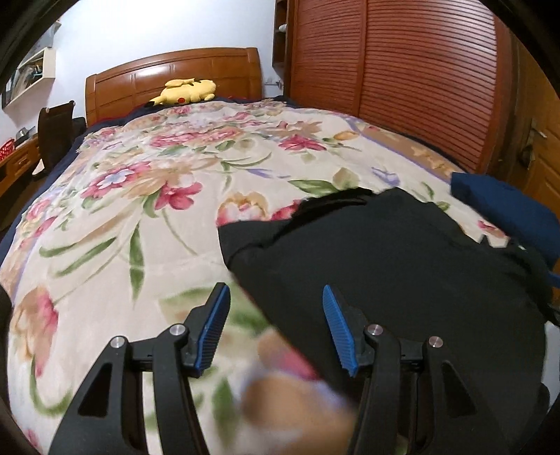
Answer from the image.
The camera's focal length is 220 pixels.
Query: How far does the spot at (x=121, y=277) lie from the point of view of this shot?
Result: 8.4 in
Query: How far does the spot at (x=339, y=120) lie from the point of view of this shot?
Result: 27.8 in
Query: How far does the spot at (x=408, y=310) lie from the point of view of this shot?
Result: 4.6 in
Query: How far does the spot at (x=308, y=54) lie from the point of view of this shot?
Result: 42.3 in
